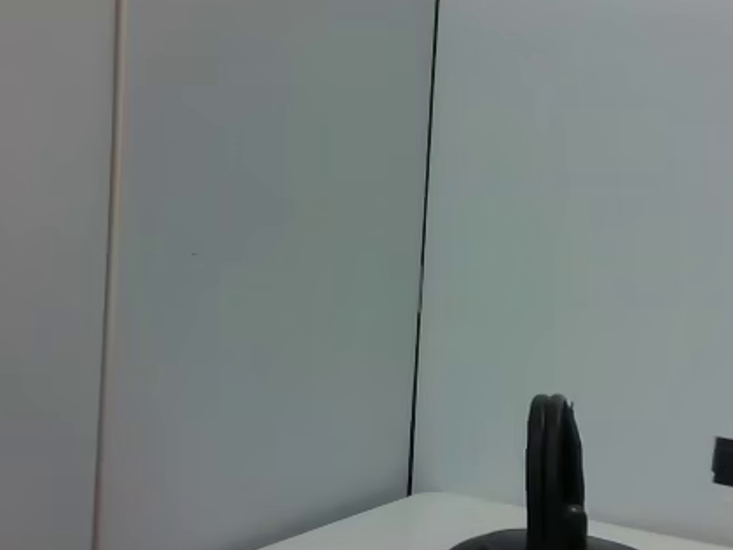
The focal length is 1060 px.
Input: what is distance of pixel (208,196) to the camera
I need it in cm. Reply in plain English.
Output: The depth at pixel (208,196) is 69.1 cm.
Input: distance camera pixel (512,346)
I need it in cm. Reply in plain English.
Output: By my estimate, pixel (512,346) is 92.5 cm from the camera.
Input: Distance of pixel (20,254) from the lens in cm? Reply in plain English.
Output: Along the camera's viewing axis, pixel (20,254) is 56.0 cm out.
Input: How far away does pixel (678,503) sit from the point where this was shot in cm? Reply in plain English.
Output: Pixel (678,503) appears at a camera distance of 86.2 cm.
